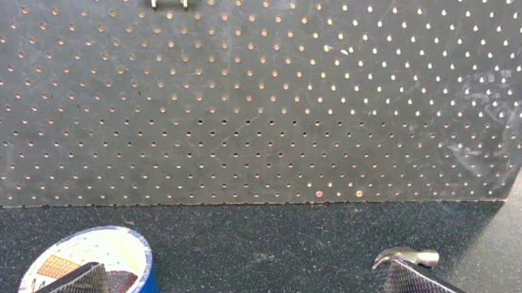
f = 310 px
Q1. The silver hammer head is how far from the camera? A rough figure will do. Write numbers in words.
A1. twenty-nine centimetres

